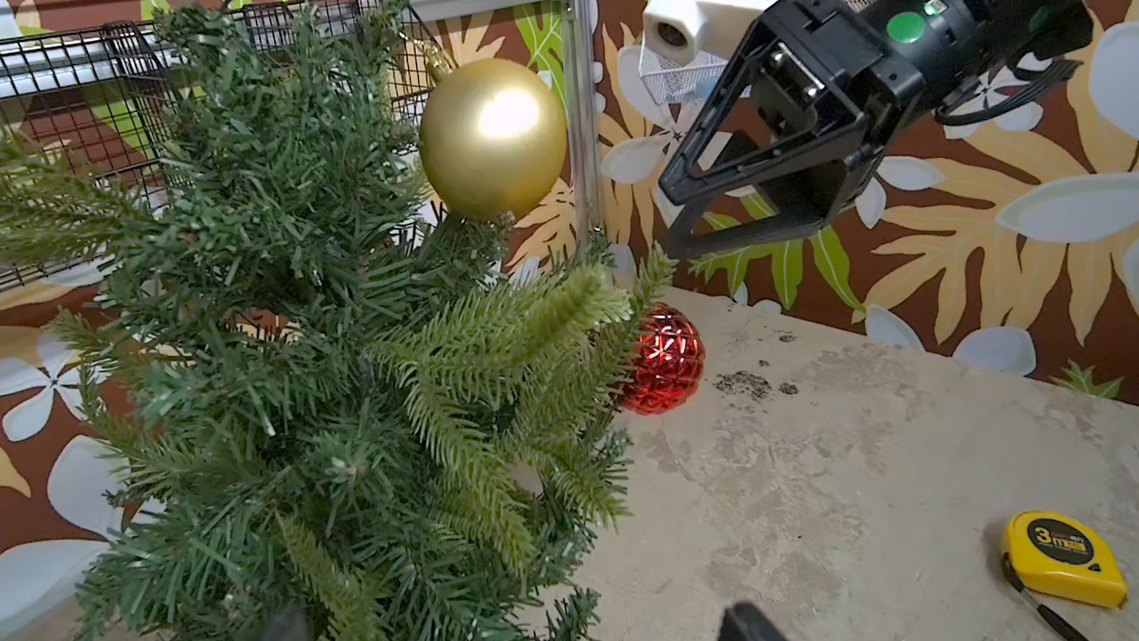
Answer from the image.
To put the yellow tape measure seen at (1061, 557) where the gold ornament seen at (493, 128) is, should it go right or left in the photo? left
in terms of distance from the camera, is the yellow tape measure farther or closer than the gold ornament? farther
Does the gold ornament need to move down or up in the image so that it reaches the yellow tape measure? down
